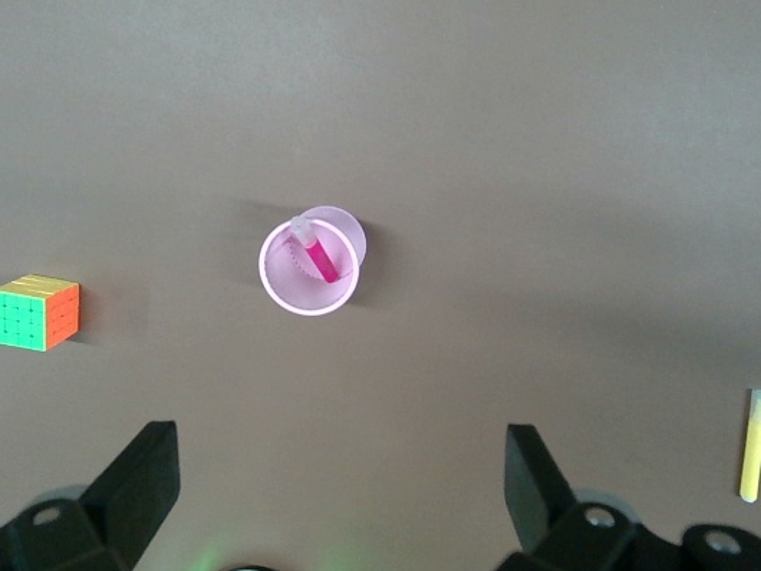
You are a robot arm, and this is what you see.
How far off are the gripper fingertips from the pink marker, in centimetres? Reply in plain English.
The straight-line distance between the gripper tips and the pink marker is 32.1 centimeters.

